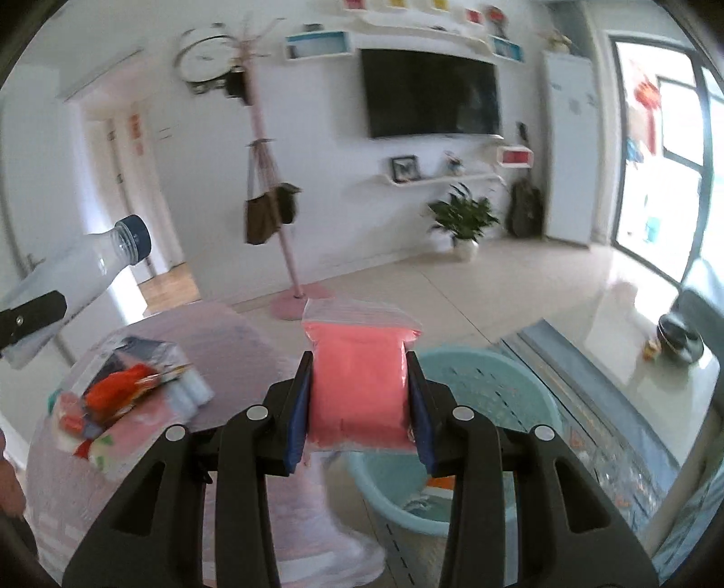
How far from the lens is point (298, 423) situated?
81 mm

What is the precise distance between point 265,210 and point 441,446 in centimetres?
144.9

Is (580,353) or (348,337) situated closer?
(348,337)

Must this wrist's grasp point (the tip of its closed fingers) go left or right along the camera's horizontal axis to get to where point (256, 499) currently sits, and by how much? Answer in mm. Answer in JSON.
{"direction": "left", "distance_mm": 25}

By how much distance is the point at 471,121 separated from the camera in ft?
5.211

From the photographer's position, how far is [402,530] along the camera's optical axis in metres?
0.352

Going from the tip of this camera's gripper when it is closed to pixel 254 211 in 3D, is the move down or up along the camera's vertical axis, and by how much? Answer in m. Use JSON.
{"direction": "up", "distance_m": 0.456}

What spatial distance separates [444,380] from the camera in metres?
0.411

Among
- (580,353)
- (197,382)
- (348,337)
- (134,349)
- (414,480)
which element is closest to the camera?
(348,337)

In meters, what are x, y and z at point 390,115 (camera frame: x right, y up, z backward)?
(0.184, 1.103, -1.459)

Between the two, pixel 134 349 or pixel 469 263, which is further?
pixel 469 263

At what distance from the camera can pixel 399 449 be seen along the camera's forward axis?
0.095 m

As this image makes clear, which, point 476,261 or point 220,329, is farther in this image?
point 476,261

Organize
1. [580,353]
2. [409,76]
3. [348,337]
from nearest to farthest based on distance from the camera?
[348,337] → [580,353] → [409,76]

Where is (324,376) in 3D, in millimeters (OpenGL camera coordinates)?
(-14, -32, -105)

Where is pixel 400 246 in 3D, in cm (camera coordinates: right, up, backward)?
(28.9, 34.5, -199.1)

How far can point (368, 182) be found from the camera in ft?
5.564

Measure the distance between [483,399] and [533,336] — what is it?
0.452 meters

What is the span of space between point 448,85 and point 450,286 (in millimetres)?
1384

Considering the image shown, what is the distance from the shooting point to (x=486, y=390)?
38.1cm

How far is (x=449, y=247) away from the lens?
2.091m

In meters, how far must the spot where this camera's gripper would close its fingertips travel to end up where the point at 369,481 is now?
0.205

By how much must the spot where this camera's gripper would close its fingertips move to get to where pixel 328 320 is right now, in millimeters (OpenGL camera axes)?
(-16, 24, -1)

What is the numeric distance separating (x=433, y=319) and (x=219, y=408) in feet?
4.308

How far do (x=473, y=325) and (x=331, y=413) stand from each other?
1409mm

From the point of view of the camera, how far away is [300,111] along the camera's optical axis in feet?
4.454

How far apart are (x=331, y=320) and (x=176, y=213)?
1.815m
